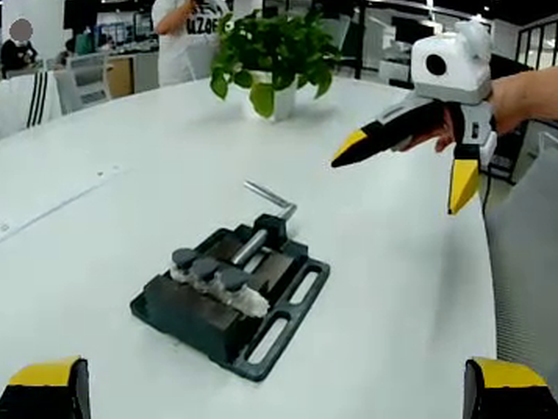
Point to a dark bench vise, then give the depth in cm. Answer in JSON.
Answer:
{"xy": [193, 311], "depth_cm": 23.1}

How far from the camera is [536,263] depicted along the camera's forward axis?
290 millimetres

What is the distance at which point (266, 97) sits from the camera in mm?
753

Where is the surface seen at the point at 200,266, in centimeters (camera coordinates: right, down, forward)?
(-6.1, 4.4, 24.8)

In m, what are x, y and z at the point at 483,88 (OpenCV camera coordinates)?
(0.203, -0.122, 0.266)

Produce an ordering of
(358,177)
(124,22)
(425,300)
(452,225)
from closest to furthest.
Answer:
(425,300) → (452,225) → (358,177) → (124,22)

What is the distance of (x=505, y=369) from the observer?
0.08 m

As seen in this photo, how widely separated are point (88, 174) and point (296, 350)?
490 millimetres

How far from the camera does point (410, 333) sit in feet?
0.92

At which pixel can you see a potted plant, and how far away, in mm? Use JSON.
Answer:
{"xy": [268, 53], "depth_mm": 715}

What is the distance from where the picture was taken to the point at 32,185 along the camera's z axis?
0.48 meters

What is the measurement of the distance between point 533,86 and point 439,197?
1.009ft

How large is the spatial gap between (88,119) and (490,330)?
109.1cm

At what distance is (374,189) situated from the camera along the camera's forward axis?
549mm

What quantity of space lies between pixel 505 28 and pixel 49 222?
6.65 metres

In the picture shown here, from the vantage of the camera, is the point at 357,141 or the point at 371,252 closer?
the point at 357,141

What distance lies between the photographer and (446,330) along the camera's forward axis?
0.925 feet

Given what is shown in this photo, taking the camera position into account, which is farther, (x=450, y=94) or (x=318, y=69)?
(x=318, y=69)

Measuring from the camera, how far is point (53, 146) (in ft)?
2.20
